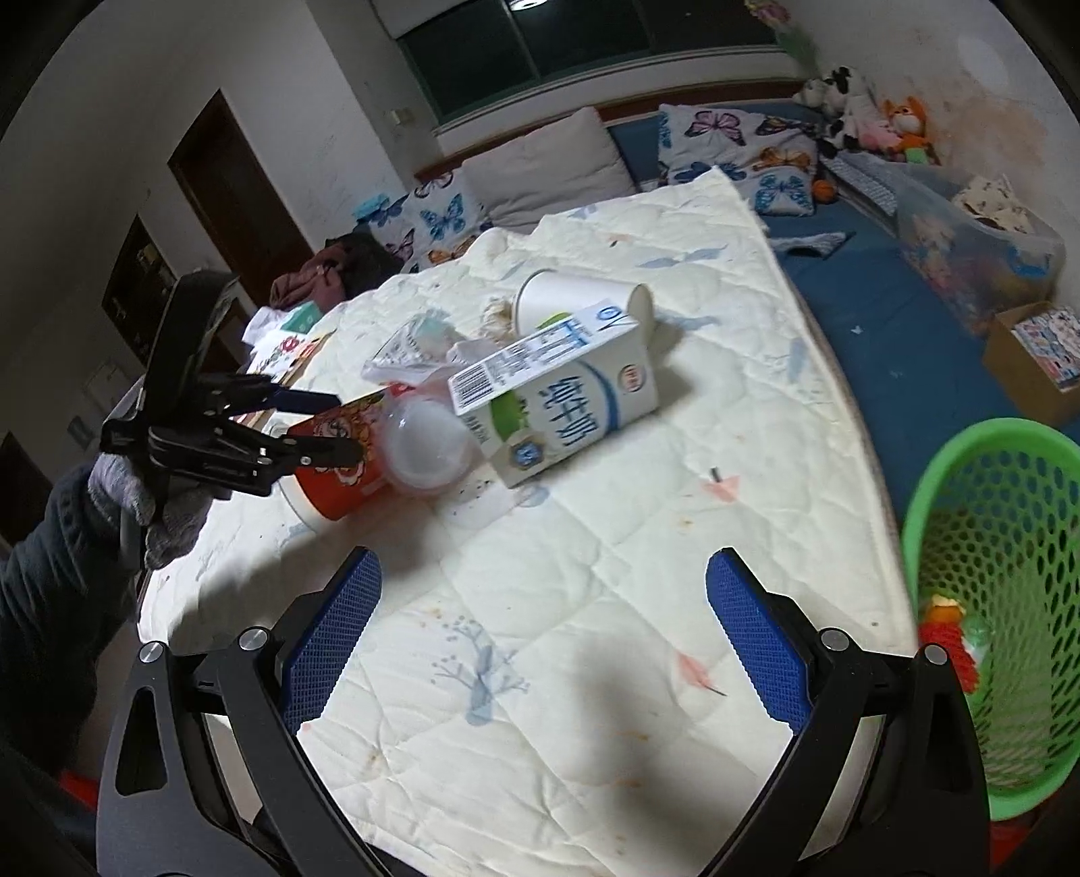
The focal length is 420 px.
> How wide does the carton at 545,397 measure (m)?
Close to 0.072 m.
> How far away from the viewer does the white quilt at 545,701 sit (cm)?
The depth is 15.6 cm.
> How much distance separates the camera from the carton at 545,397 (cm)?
21.8 cm from the camera.
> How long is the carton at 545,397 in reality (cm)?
It comes to about 10.4 cm.
